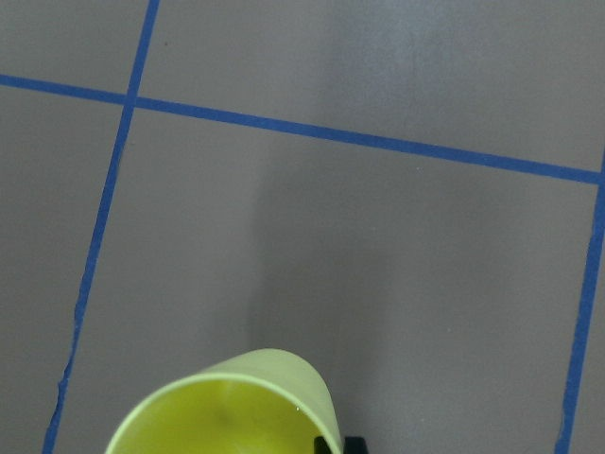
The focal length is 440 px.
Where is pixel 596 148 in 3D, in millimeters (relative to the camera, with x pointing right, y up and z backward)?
(233, 61, -345)

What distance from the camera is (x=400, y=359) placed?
1.146 feet

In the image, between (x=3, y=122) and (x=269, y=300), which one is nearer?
(x=269, y=300)

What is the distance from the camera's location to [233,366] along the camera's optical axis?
0.177 metres

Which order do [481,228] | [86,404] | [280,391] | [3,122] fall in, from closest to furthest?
[280,391] → [481,228] → [86,404] → [3,122]

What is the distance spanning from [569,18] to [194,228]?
1.173 ft

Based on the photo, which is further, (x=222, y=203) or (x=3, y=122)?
(x=3, y=122)

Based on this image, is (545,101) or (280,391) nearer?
(280,391)

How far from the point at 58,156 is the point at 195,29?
0.554ft

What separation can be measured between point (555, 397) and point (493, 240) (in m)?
0.128

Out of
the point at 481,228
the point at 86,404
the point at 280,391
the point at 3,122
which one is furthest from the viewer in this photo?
the point at 3,122

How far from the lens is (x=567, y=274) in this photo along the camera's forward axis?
1.117 feet

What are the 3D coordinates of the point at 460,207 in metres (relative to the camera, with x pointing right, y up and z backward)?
(0.128, 0.015, -0.353)

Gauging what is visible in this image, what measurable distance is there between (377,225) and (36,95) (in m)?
0.334

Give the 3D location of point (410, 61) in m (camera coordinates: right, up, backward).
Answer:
(0.091, 0.139, -0.367)

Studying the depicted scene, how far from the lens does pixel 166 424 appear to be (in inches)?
6.25

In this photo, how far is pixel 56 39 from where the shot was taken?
1.328 ft

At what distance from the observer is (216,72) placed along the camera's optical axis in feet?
1.262

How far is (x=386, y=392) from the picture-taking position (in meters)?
0.349

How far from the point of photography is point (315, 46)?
37.7cm

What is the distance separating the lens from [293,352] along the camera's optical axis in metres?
0.359

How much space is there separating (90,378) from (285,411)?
254 millimetres

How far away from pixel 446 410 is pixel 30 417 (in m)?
0.354
